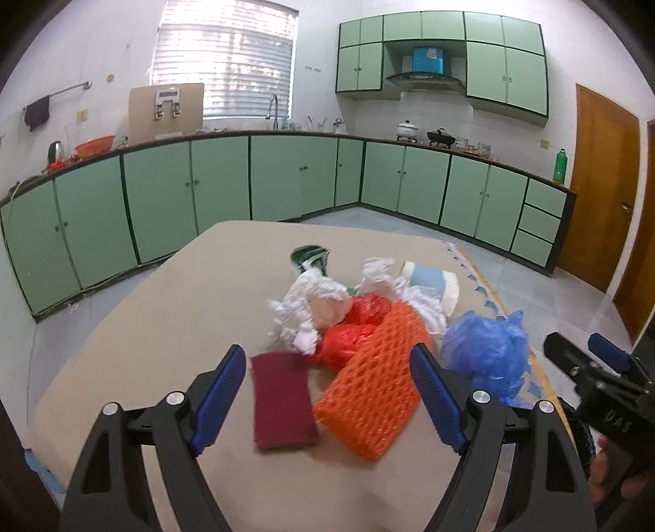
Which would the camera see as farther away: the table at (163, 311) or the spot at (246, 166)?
the spot at (246, 166)
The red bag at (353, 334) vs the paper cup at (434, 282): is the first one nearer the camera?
yes
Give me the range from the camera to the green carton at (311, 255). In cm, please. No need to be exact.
29 centimetres
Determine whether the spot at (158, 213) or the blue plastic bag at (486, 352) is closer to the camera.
the blue plastic bag at (486, 352)
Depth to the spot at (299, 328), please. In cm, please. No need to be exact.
21 centimetres
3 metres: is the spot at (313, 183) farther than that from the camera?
no
